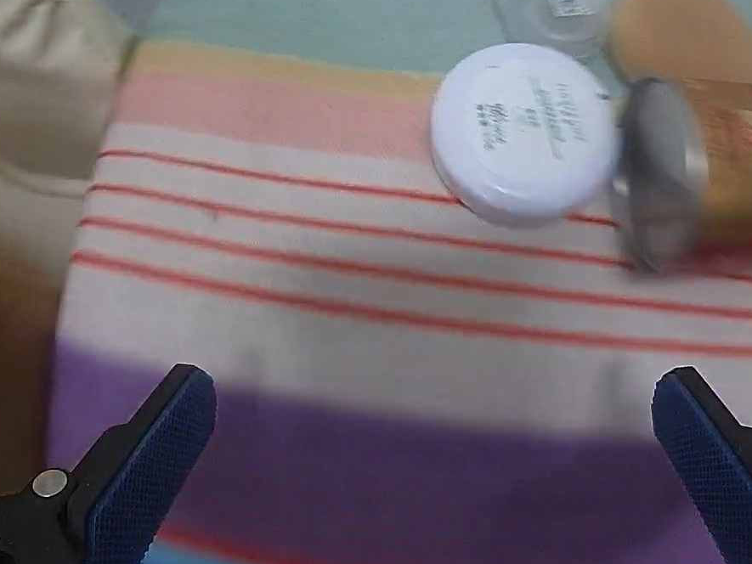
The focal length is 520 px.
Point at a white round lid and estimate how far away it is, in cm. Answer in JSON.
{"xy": [523, 121], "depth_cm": 14.8}
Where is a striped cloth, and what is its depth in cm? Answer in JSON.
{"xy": [433, 489], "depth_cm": 13.4}
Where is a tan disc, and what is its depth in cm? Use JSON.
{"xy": [670, 30], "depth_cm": 16.7}
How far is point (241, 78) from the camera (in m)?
0.165
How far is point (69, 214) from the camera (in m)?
0.185
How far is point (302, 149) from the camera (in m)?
0.160
